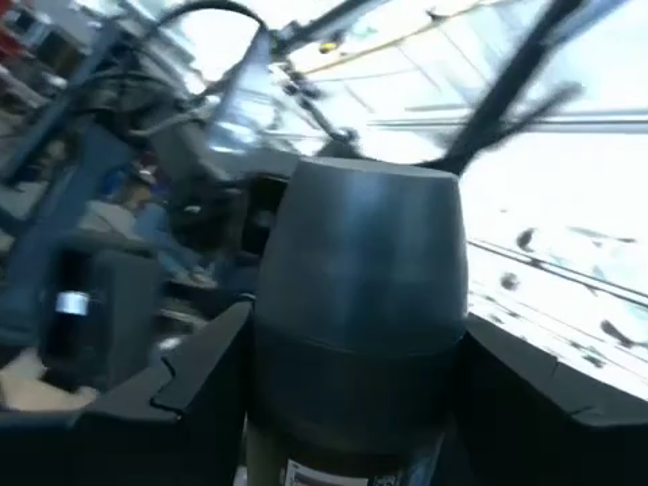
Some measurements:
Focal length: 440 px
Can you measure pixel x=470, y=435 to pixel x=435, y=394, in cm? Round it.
about 1 cm

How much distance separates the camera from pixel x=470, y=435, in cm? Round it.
about 9 cm

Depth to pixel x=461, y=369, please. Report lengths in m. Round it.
about 0.09 m

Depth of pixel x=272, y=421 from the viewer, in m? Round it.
about 0.09 m

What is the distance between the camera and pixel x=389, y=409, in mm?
about 84 mm

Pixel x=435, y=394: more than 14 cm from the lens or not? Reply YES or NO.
NO

